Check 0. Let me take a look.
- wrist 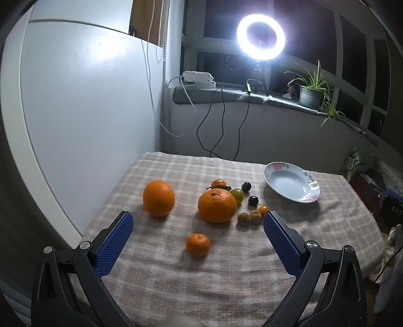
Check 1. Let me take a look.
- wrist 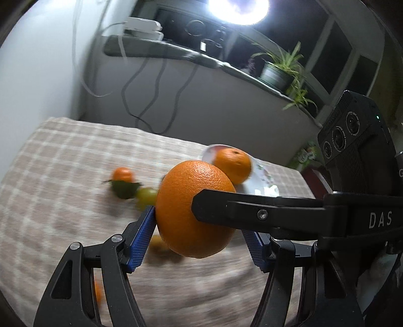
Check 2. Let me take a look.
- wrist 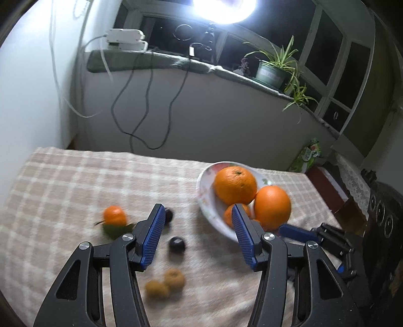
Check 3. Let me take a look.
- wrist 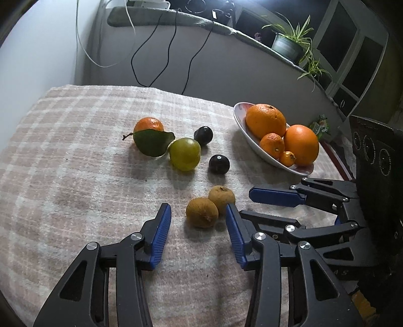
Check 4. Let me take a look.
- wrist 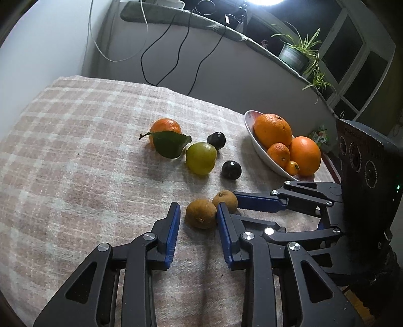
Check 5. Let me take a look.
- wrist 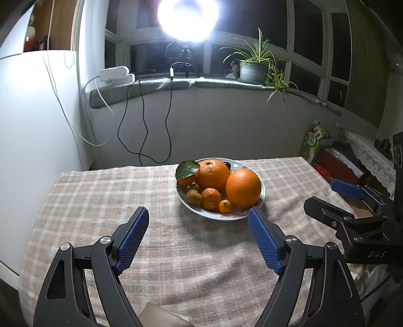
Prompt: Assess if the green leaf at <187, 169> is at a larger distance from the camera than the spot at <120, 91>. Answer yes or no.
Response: No.

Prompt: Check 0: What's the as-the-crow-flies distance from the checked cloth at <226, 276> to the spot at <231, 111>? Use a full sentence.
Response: Going straight from the checked cloth at <226, 276> to the spot at <231, 111> covers 64.5 centimetres.

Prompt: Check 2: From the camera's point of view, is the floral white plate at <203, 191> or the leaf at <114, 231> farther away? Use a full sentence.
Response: Given the leaf at <114, 231> and the floral white plate at <203, 191>, the farther one from the lens is the floral white plate.

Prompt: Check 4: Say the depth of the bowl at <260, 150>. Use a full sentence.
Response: The camera sees the bowl at <260, 150> at a depth of 21.0 centimetres.

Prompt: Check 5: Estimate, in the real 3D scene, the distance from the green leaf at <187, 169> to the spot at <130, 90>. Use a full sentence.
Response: The estimated distance from the spot at <130, 90> to the green leaf at <187, 169> is 44.2 centimetres.

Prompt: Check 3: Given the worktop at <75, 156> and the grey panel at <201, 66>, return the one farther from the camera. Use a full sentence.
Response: Depth comparison of the worktop at <75, 156> and the grey panel at <201, 66>: the farther is the grey panel.

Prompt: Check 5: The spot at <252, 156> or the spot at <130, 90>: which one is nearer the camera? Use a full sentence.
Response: Checking the spot at <252, 156> against the spot at <130, 90>, the one with less depth is the spot at <130, 90>.

